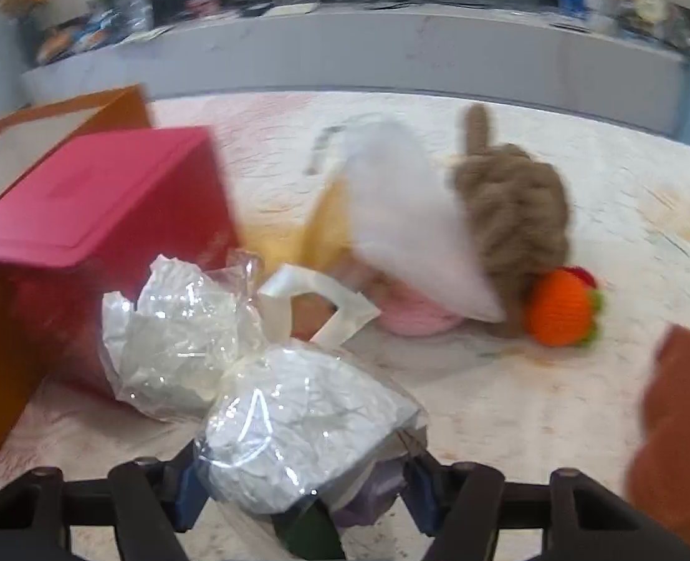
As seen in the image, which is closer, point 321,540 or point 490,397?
point 321,540

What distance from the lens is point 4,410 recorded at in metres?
0.228

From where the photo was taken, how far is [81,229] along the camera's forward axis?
17.0 centimetres

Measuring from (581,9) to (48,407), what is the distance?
190.9cm

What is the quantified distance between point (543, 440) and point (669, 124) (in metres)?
1.692

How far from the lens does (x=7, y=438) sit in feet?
0.747

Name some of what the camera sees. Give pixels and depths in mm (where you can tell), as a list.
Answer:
- orange crochet toy [561, 311]: 227 mm
- cream ribbon [315, 298]
- brown knitted plush [514, 223]: 204 mm

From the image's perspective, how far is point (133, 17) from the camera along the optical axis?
184.2cm

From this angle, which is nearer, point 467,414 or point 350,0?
point 467,414

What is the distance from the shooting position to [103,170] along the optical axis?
0.684 feet

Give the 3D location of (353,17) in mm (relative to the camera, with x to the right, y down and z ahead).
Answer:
(47, -951, 1498)

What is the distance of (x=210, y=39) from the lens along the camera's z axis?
1.680 meters

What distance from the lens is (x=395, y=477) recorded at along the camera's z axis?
100mm

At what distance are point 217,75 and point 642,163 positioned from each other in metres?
1.790

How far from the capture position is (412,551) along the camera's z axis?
0.174 metres

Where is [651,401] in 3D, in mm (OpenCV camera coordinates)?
(156, 56, 194)

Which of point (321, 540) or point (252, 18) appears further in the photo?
point (252, 18)

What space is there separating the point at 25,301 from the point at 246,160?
11.02 inches
